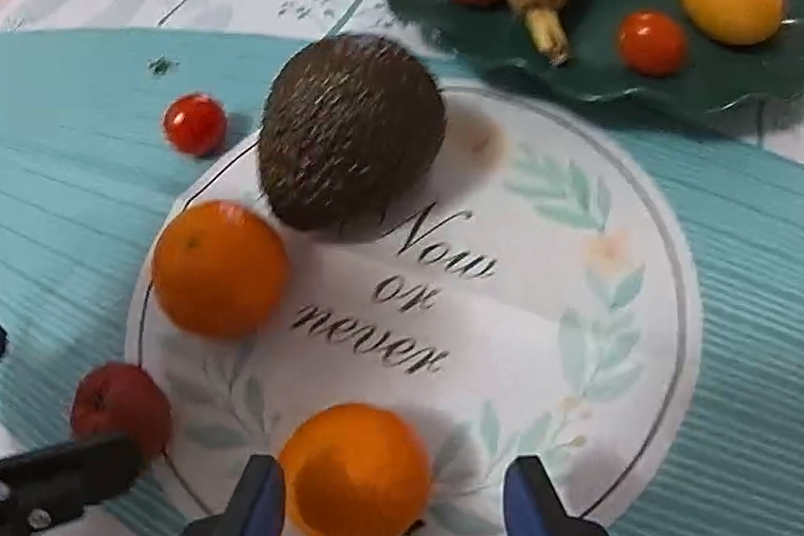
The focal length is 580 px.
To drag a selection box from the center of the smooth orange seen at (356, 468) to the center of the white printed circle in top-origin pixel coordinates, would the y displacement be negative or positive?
Negative
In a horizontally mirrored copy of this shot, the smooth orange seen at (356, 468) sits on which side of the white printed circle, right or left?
Right
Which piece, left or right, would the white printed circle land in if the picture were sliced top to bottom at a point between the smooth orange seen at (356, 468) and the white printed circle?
Right
